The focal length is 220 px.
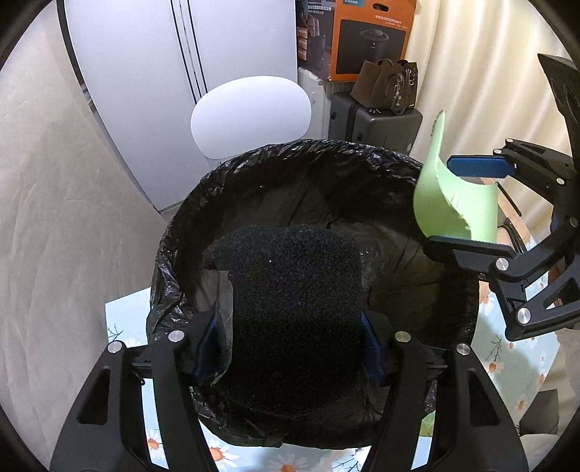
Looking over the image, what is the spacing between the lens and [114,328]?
0.890 ft

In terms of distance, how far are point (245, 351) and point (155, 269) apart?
3.65 inches

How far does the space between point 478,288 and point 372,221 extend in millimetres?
158

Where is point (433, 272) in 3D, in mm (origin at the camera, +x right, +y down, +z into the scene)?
(140, 35, 182)

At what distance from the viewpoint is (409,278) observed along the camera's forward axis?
0.220m

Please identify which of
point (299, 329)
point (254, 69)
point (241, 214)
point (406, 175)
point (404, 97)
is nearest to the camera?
point (299, 329)

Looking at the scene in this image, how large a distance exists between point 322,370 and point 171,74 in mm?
1094

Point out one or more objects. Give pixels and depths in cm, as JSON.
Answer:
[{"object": "tablecloth", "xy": [134, 326], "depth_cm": 27.6}]

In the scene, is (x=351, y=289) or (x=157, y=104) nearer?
(x=351, y=289)

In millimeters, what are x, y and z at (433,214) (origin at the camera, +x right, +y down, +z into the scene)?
(70, -11, 91)

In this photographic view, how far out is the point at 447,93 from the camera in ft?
2.086

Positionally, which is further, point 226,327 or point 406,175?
point 406,175

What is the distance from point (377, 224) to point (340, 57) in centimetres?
83.7

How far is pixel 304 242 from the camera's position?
0.081 meters

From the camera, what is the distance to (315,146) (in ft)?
0.652

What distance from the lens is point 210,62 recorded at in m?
0.715

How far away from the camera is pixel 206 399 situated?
8.7cm

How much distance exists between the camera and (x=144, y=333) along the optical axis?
0.890 feet
